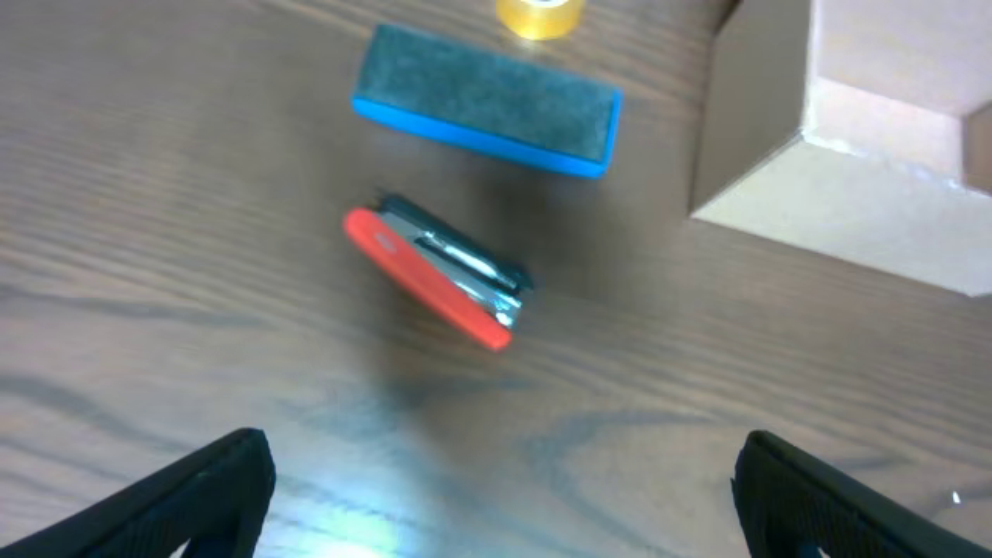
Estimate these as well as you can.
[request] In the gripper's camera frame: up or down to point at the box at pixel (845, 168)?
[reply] Up.
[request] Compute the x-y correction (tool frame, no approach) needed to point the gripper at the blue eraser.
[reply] 1.2 cm to the left, then 3.9 cm up.
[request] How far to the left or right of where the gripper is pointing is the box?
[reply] 15.1 cm to the right.
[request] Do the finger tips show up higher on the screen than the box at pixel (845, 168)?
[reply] No.
